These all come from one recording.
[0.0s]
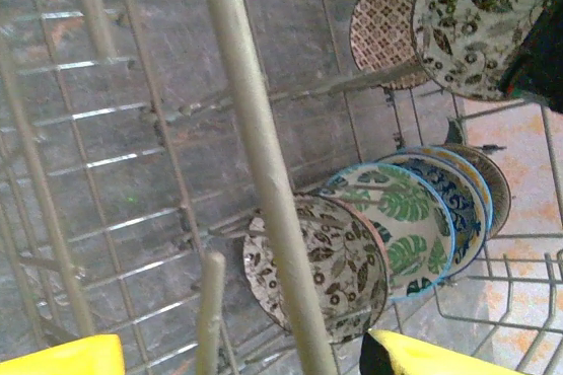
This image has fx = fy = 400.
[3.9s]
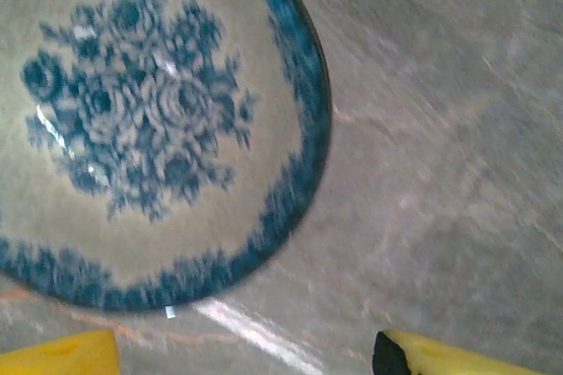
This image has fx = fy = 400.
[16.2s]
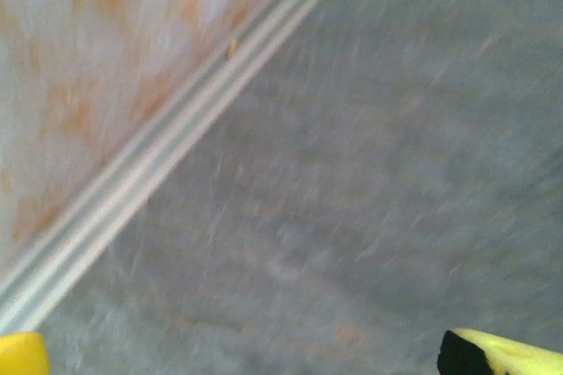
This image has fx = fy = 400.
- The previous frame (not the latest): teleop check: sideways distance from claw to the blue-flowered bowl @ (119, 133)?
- left: 4.6 centimeters
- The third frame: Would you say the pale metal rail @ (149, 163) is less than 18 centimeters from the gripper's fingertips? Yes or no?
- no
